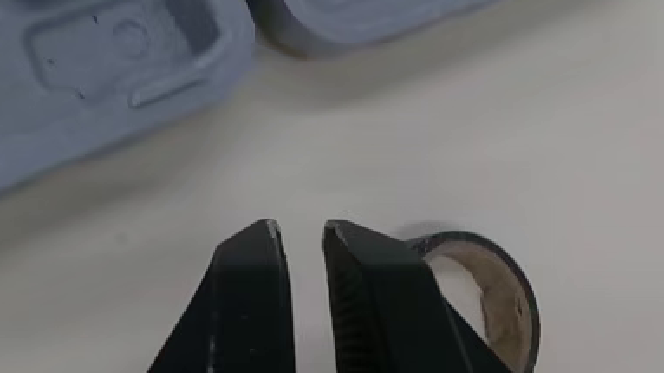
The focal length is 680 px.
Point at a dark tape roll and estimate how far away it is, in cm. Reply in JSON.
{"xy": [512, 313], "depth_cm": 15.9}
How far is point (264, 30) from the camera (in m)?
0.153
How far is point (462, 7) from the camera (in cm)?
15.6
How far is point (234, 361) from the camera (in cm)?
6.4
